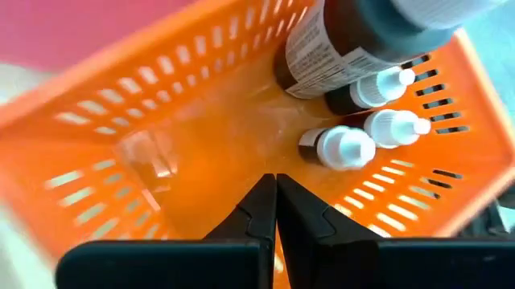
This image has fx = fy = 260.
Prompt: Estimate the small white-capped bottle at (339,148)'s real width, not how big it looks in the image. In inches, please. Just the number.
Response: 0.8

Prompt: What's the z-distance of the small white-capped bottle at (339,148) from the camera? In inches, please. Just the number.
Response: 4.3

